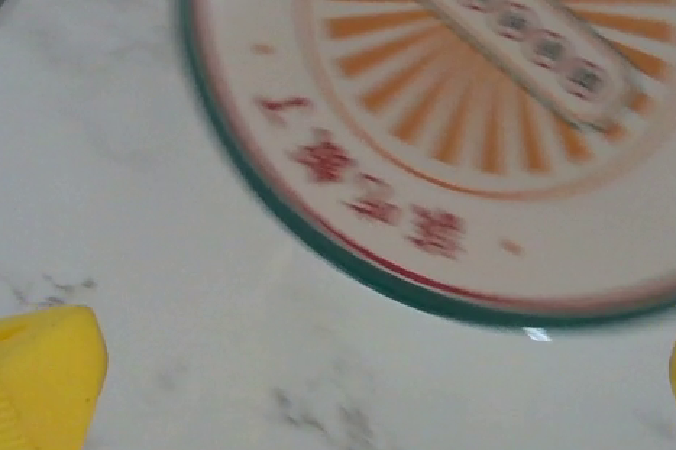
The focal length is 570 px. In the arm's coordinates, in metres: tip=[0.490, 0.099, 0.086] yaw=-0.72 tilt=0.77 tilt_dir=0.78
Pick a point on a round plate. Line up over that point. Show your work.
Round plate: at (524, 70)
Going straight down, the gripper lands at: (374, 329)
Offset right in the picture ~ 0.045 m
Offset up in the picture ~ 0.076 m
Picture right, in the arm's axes = (cos(yaw), sin(yaw)) = (cos(-0.72), sin(-0.72)) = (0.752, -0.659)
Picture up, in the arm's axes = (-sin(yaw), cos(yaw)) = (0.659, 0.752)
Move = offset right * picture right + offset up * picture up = 0.045 * (0.752, -0.659) + 0.076 * (0.659, 0.752) = (0.084, 0.027) m
Goal = tip + move = (0.490, 0.099) + (0.084, 0.027) = (0.574, 0.126) m
Distance to move = sqrt(0.084**2 + 0.027**2) = 0.088 m
Lined up before moving (within 0.02 m)? 0.088 >= 0.02, so no
